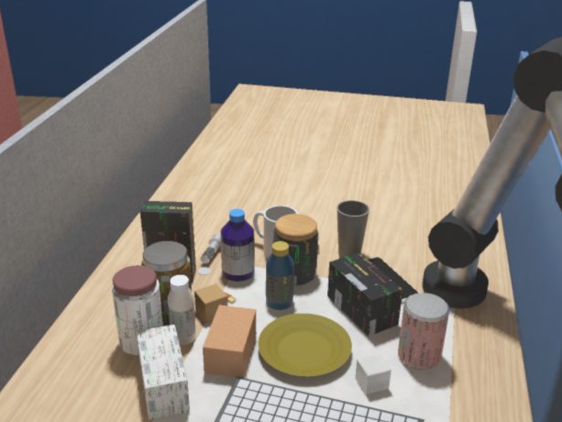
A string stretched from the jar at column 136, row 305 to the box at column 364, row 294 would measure 38.9 centimetres.
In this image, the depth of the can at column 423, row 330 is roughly 108.4 centimetres.
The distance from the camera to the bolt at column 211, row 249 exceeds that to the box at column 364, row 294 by 22.1 centimetres.
